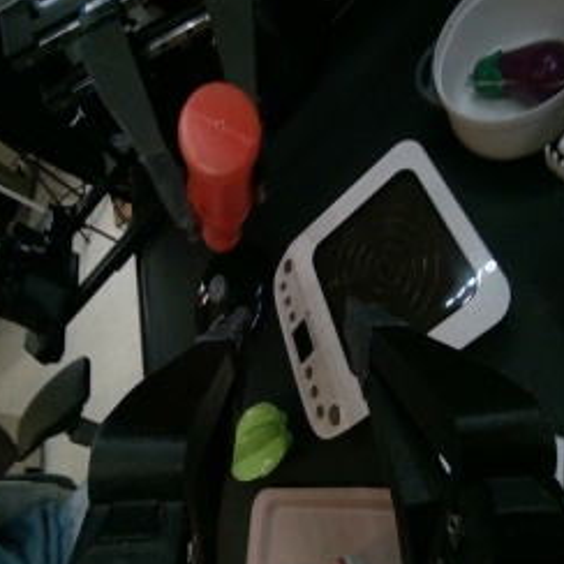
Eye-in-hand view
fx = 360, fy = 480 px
Estimate how far the spot at 269,521 lies from the white kitchen scale at pixel 382,276 in the physical scene. -> 17.5 cm.
Using depth, how far is the spot at 306,516 from the spot at 225,290? -> 18.2 cm.
For the spot at 315,128 and the white kitchen scale at pixel 382,276, whose distance to the camera is larger? -> The spot at 315,128.
Please compute the straight-line distance between the spot at 442,160 and the spot at 313,514. -> 23.8 cm.
At what distance from the camera does the spot at 306,516 appear? -> 27.8 cm.
What is the depth value of the spot at 500,206? -> 26.6 cm.
